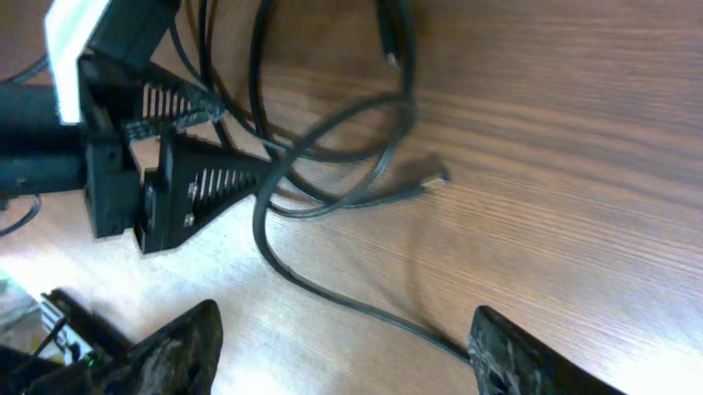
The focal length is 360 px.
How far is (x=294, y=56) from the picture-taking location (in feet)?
0.780

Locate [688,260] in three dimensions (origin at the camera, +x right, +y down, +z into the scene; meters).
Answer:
(0.142, 0.027, 0.148)

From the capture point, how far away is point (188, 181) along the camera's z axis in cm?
17.5

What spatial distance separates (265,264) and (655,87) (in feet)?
0.860

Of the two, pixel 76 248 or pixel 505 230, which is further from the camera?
pixel 76 248

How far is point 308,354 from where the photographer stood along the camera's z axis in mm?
281

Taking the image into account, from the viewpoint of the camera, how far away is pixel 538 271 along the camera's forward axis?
18.0 centimetres

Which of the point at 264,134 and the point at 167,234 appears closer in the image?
the point at 167,234

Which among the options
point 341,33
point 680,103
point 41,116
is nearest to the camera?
point 680,103

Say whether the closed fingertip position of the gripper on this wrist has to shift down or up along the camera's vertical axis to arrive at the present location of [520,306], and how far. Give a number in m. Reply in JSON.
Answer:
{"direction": "down", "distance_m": 0.024}

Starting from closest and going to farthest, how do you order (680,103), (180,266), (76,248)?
1. (680,103)
2. (180,266)
3. (76,248)

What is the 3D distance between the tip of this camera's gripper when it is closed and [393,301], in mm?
142

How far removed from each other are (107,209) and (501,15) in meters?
0.212

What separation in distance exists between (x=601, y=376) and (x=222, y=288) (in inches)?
11.19

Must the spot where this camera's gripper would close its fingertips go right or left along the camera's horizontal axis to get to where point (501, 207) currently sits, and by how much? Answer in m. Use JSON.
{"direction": "right", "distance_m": 0.080}

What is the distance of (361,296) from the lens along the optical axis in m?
0.243

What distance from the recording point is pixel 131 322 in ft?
1.449

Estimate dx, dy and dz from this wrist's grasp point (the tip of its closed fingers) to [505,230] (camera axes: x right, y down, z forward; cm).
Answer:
(8.2, -1.7, 9.0)

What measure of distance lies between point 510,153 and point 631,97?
52 millimetres

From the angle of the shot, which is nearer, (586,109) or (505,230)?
(586,109)

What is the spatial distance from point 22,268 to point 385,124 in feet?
2.548

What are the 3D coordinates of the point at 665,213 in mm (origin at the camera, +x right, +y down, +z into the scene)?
(134, 7, 149)

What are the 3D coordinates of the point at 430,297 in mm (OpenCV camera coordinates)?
(49, 62, 215)

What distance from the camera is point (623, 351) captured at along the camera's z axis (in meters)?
0.166

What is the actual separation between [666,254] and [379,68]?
164mm

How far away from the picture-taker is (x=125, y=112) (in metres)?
0.187

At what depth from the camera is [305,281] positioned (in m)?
0.269
